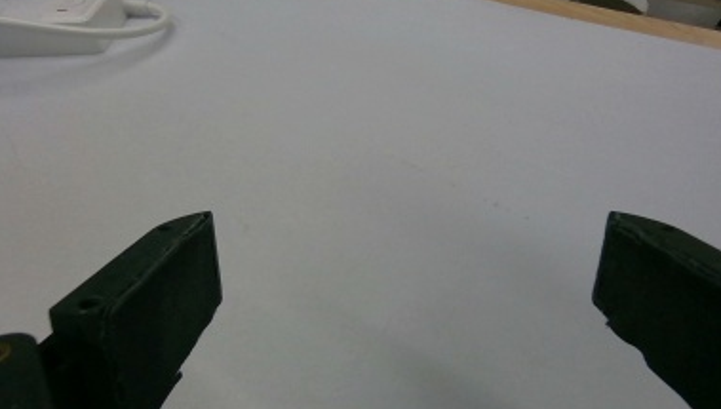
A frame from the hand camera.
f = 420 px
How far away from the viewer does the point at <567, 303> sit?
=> 6.2 in
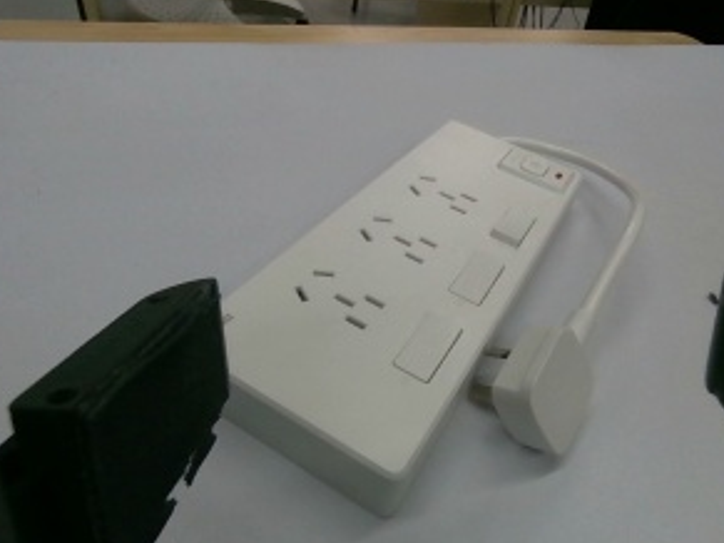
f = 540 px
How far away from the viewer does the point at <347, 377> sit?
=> 6.9 in
